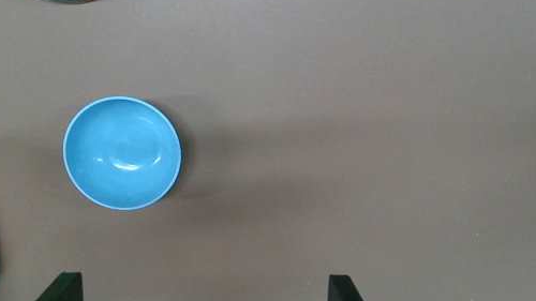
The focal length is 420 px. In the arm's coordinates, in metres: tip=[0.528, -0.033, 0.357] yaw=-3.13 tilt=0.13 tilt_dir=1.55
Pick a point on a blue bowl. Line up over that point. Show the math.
Blue bowl: at (121, 146)
Going straight down, the gripper lands at: (226, 113)
Offset right in the image ≈ -0.129 m
Offset up in the image ≈ -0.035 m
Image right, in the arm's axes = (cos(yaw), sin(yaw)) = (cos(-3.13), sin(-3.13)) = (-1.000, -0.012)
Image up, in the arm's axes = (-sin(yaw), cos(yaw)) = (0.012, -1.000)
Move = offset right * image right + offset up * image up = -0.129 * (-1.000, -0.012) + (-0.035) * (0.012, -1.000) = (0.129, 0.037) m
Goal = tip + move = (0.528, -0.033) + (0.129, 0.037) = (0.657, 0.004) m
Distance to move = sqrt(0.129^2 + 0.037^2) = 0.134 m
Lined up already (within 0.02 m)? 0.134 >= 0.02, so no
